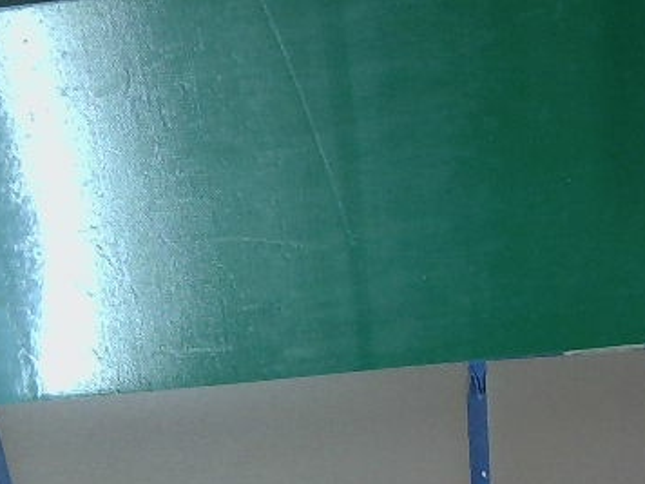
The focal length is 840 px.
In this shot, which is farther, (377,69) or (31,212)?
(31,212)

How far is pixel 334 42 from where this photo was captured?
29.8 centimetres

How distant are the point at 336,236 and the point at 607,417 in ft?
0.60

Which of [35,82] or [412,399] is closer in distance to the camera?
[35,82]

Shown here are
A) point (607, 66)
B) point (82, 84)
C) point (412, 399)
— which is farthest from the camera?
point (412, 399)

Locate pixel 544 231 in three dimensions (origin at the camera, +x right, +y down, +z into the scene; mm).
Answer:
(83, -4, 308)

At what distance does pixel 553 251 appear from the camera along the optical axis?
310 mm

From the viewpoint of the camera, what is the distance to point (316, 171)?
0.31m

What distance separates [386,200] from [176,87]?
0.09m

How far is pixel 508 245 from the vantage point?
0.31 meters

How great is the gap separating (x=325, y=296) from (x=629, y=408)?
0.18 meters

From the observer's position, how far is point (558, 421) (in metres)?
0.41

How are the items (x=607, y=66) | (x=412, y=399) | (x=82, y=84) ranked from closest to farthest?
(x=607, y=66) < (x=82, y=84) < (x=412, y=399)

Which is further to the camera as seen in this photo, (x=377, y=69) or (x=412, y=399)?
(x=412, y=399)

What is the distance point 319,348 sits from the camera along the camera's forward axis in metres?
0.33

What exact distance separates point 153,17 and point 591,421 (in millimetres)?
274

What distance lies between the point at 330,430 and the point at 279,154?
168 millimetres

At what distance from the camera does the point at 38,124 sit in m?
0.32

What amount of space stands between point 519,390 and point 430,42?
0.621 ft

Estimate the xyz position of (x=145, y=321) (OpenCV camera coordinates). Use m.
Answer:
(-0.068, 0.031, 0.335)

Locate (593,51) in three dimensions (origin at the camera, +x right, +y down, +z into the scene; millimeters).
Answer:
(95, -67, 289)

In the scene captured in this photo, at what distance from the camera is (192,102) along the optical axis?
0.31 m

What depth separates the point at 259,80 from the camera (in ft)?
1.00
